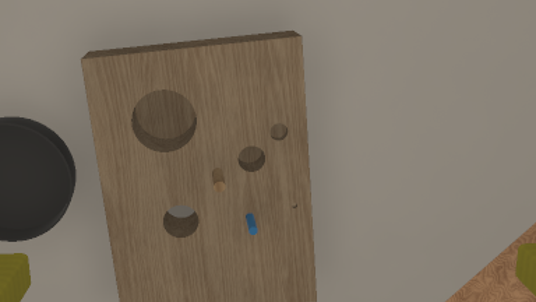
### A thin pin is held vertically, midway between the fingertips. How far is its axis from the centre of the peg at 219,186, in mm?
roughly 74 mm

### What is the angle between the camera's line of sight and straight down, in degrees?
roughly 21 deg

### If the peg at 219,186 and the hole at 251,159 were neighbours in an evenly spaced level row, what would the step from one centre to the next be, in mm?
roughly 25 mm

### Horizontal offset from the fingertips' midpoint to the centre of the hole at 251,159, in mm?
roughly 68 mm

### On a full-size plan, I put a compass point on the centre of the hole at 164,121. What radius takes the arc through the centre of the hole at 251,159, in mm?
roughly 65 mm

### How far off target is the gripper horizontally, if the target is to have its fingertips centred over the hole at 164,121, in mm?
roughly 50 mm

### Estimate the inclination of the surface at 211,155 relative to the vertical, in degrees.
roughly 90 deg

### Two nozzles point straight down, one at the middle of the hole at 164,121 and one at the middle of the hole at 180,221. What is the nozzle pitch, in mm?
roughly 74 mm

